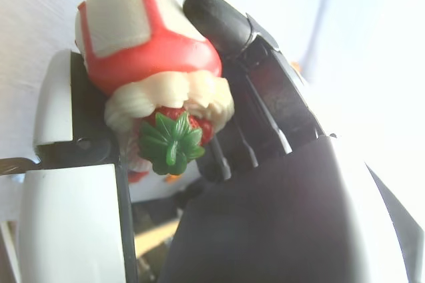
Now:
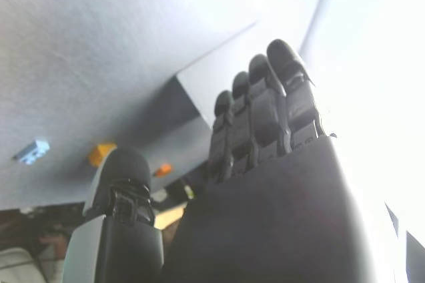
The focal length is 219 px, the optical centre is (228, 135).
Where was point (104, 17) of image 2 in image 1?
[62, 42]
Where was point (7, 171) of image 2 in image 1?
[5, 188]
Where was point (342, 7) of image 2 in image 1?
[345, 3]
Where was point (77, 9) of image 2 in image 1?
[30, 38]
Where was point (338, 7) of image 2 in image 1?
[341, 2]
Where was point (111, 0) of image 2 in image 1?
[66, 24]
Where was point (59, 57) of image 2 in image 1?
[25, 84]
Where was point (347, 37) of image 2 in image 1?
[353, 36]
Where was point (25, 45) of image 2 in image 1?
out of view
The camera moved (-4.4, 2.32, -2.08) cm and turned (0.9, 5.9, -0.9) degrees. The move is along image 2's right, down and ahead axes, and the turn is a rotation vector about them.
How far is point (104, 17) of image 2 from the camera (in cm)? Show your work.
In image 1: (62, 42)
Lens distortion: small
Without the rotation = (62, 42) rotated by (-0.9, -5.9, 0.9) degrees = (26, 35)
Parallax in x = 26 - 104 = -78 px
Pixels from centre = 26 - 228 = -202 px
Depth = (focal length * move right - pixels from centre * move ahead) / parallax = (219 * (-4.4) - (-202) * (-2.08)) / (-78) = (-963.6 - 420.16) / (-78) = -1383.76 / (-78) = 17.7 cm
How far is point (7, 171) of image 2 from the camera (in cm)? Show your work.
In image 1: (5, 188)
Lens distortion: too large to triangulate
Depth by eye ~ 26.9 cm
